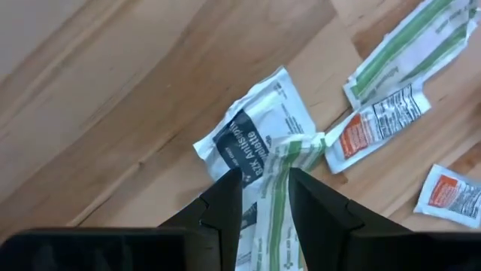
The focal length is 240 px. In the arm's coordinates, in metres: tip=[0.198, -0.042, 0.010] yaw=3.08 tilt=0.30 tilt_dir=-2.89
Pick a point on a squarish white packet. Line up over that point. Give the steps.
Squarish white packet: at (255, 135)
Spot straight below the gripper: (261, 177)
Error right in the image: about -0.002 m
Error up in the image: about 0.020 m
Image right, in the arm's axes = (cos(yaw), sin(yaw)) = (cos(3.08), sin(3.08)) = (-0.998, 0.062)
Image up, in the arm's axes = (-sin(yaw), cos(yaw)) = (-0.062, -0.998)
Move = error right * image right + error up * image up = -0.002 * (-0.998, 0.062) + 0.020 * (-0.062, -0.998) = (0.001, -0.020) m
Goal = tip + move = (0.198, -0.042) + (0.001, -0.020) = (0.199, -0.062) m
Length of the move = sqrt(0.001^2 + (-0.020)^2) = 0.02002 m
Lined up before the move (within 0.02 m)? 0.02002 >= 0.02, so no
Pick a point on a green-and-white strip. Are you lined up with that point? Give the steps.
Green-and-white strip: at (274, 187)
Spot straight below the gripper: (261, 177)
Error right in the image: about 0.007 m
Error up in the image: about -0.007 m
Image right, in the arm's axes = (cos(yaw), sin(yaw)) = (cos(3.08), sin(3.08)) = (-0.998, 0.062)
Image up, in the arm's axes = (-sin(yaw), cos(yaw)) = (-0.062, -0.998)
Move = error right * image right + error up * image up = 0.007 * (-0.998, 0.062) + (-0.007) * (-0.062, -0.998) = (-0.007, 0.007) m
Goal = tip + move = (0.198, -0.042) + (-0.007, 0.007) = (0.191, -0.035) m
Length of the move = sqrt((-0.007)^2 + 0.007^2) = 0.010 m
Lined up (within 0.02 m)? 0.010 < 0.02, so yes
